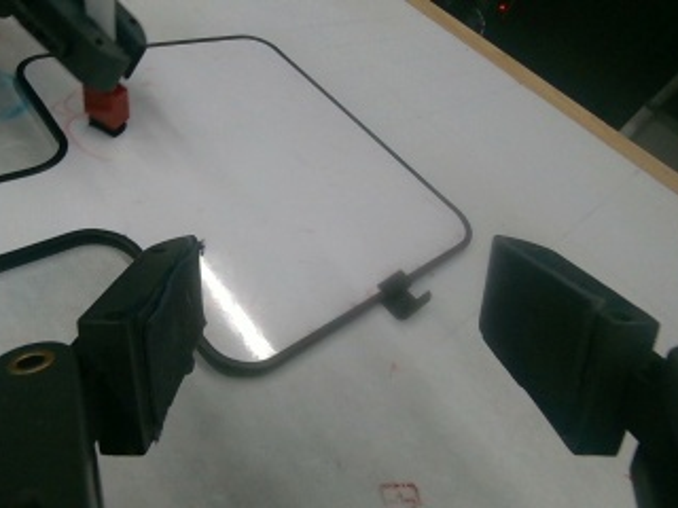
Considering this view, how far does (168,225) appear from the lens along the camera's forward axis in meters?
0.19

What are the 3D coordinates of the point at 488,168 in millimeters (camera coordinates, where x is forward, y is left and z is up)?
(305, -96, 56)

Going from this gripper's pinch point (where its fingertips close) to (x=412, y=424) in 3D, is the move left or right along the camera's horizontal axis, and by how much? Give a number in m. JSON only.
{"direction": "right", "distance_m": 0.026}

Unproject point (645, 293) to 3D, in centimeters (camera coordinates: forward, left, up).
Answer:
(27.3, -17.4, -2.2)

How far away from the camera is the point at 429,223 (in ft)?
0.80

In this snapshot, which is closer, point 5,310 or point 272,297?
point 5,310

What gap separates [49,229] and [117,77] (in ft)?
0.21

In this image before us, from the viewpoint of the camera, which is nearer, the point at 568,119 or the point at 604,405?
the point at 604,405

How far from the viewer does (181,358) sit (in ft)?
0.28

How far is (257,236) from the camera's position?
19.8cm

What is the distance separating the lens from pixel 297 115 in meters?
0.27

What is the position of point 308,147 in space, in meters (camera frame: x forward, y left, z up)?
(0.252, 0.017, 0.059)

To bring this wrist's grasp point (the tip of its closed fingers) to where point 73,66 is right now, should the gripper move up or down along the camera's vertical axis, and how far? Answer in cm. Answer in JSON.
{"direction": "up", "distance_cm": 8.0}

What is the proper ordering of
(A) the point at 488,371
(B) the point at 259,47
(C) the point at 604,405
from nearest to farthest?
1. (C) the point at 604,405
2. (A) the point at 488,371
3. (B) the point at 259,47

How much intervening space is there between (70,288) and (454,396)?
14.9cm

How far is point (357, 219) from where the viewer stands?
227 mm

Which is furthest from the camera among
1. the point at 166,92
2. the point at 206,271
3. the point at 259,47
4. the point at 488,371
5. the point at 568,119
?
the point at 568,119

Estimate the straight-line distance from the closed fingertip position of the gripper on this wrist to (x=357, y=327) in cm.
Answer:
8.0

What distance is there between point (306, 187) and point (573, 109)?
1.159 ft

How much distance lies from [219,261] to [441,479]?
0.11m

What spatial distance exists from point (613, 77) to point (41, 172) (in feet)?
5.43

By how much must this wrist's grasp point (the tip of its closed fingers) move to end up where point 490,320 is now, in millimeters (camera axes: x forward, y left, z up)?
(-12, -32, -8)

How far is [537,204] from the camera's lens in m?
0.30

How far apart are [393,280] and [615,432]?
13.2cm

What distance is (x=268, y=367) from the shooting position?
0.16 m

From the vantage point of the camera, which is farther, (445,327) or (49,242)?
(445,327)

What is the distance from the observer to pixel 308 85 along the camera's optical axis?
29.4cm
